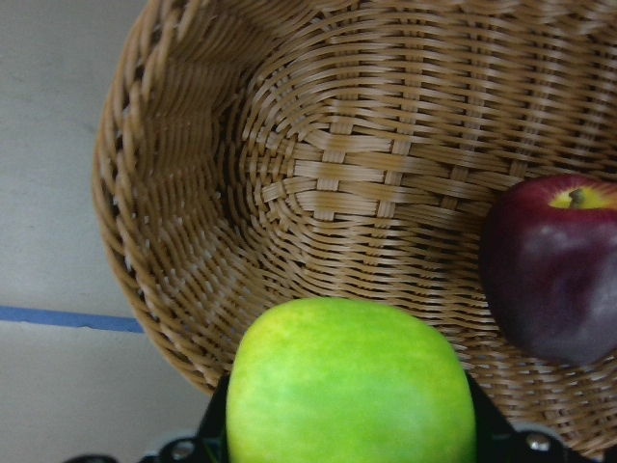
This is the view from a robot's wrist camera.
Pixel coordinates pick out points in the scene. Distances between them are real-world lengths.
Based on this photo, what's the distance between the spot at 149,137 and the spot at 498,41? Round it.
17 cm
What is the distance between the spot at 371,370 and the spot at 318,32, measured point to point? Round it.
16 cm
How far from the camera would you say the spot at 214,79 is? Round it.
20 cm
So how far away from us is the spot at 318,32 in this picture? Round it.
22 cm
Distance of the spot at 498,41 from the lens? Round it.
22 cm
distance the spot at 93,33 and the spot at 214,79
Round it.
6 cm
